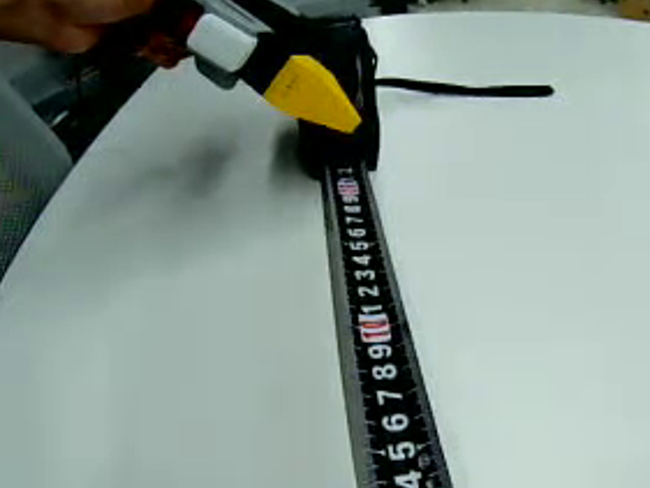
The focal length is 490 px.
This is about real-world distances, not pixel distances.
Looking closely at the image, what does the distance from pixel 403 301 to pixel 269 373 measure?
0.199 ft

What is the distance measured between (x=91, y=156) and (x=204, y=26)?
0.26 meters

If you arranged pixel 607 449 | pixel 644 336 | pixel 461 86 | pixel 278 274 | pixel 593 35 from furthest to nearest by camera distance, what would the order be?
pixel 593 35 > pixel 461 86 > pixel 278 274 > pixel 644 336 > pixel 607 449

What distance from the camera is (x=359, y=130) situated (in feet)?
0.87

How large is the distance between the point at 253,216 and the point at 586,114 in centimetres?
24.3

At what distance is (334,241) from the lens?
224 millimetres

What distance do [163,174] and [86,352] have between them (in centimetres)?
16.0

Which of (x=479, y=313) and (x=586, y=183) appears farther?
(x=586, y=183)

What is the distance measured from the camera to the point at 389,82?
382mm

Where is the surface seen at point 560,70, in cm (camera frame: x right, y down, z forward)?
(20.2, -16.9, 39.3)

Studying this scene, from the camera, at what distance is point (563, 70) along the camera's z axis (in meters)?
0.39

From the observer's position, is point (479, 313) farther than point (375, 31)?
No

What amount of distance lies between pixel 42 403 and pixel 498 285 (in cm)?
21.1

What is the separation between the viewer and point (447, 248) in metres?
0.22

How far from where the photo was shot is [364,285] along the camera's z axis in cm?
19.3

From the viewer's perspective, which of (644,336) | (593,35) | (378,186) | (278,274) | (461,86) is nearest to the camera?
(644,336)

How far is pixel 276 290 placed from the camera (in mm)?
215

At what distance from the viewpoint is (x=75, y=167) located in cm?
40.8

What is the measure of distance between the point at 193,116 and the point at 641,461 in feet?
1.37

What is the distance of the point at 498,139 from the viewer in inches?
11.50

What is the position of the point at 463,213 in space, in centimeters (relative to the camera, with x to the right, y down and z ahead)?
(6.8, -1.6, 23.6)

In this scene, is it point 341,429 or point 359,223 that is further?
point 359,223

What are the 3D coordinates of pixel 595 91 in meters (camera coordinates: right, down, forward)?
(0.213, -0.138, 0.351)
